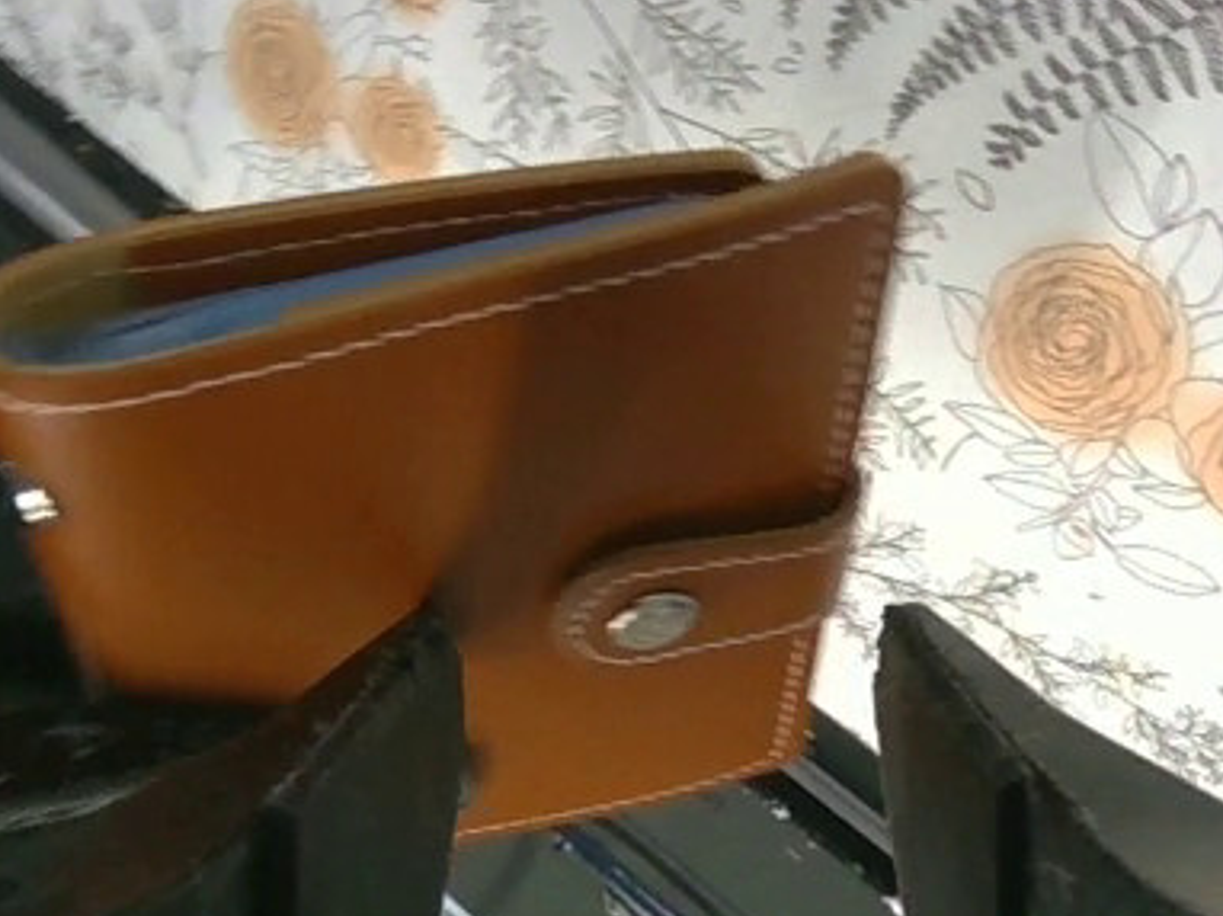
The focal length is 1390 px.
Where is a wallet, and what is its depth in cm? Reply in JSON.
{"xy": [459, 398], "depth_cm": 11.8}
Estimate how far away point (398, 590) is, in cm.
13.7
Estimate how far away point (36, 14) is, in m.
0.402
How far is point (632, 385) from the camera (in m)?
0.126
